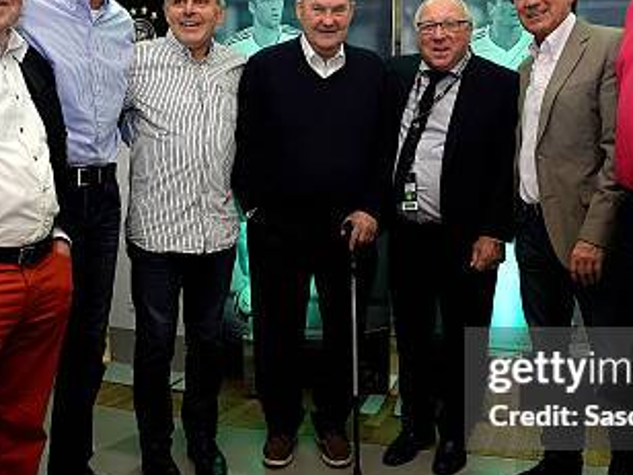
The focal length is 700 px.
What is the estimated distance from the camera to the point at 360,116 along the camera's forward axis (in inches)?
101

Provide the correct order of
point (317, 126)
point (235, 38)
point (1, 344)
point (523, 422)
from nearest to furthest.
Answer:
point (1, 344) < point (317, 126) < point (523, 422) < point (235, 38)

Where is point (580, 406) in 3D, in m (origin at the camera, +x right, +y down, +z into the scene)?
(1.02, 0.65, 2.62)

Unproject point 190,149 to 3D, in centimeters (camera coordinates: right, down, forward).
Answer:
(-43, -31, 245)

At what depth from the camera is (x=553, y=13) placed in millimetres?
2288

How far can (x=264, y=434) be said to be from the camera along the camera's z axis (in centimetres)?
312

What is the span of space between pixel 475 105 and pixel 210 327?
4.15 ft

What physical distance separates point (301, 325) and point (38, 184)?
4.09 feet

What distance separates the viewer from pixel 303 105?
8.31ft

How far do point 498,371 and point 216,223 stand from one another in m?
1.47

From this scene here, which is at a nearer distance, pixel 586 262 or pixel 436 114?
pixel 586 262

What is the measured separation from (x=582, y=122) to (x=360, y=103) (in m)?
0.79

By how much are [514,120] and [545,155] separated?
0.89ft

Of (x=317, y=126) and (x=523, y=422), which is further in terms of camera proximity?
(x=523, y=422)

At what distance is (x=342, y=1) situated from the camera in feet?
8.22

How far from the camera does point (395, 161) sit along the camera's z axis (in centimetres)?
267

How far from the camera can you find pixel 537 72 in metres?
2.39

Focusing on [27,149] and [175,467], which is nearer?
[27,149]

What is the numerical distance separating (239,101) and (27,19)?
74 cm

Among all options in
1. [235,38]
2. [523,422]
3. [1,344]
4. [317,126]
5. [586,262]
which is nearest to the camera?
[1,344]

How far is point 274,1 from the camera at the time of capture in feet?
12.2

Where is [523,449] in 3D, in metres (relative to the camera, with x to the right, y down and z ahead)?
(0.87, 0.89, 2.89)

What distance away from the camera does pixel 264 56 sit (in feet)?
8.50
